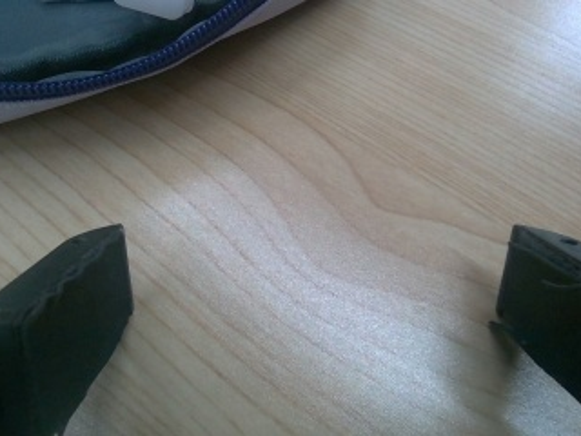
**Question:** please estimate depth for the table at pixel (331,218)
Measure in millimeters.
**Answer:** 109 mm

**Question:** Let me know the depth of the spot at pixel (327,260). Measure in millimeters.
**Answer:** 103 mm

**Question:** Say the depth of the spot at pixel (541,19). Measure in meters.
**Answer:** 0.15 m

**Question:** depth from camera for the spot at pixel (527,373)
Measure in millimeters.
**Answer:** 92 mm

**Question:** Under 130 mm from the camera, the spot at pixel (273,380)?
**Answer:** Yes

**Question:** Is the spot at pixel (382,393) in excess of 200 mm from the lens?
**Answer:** No

